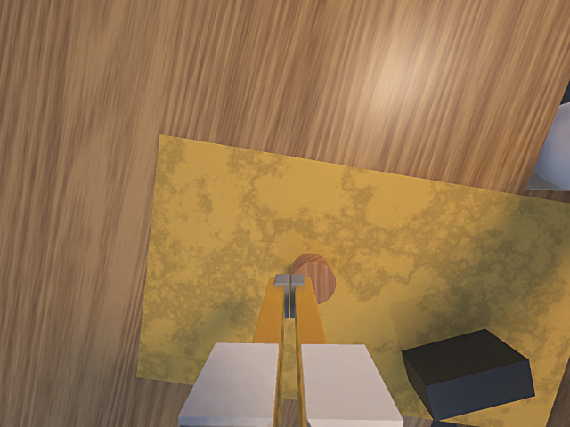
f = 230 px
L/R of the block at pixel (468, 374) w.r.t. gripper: right
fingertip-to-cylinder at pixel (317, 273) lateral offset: right by 2.4 cm
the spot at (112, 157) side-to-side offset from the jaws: left by 16.9 cm
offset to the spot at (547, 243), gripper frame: right by 25.5 cm, up by 1.6 cm and forward by 8.4 cm
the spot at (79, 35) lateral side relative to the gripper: left
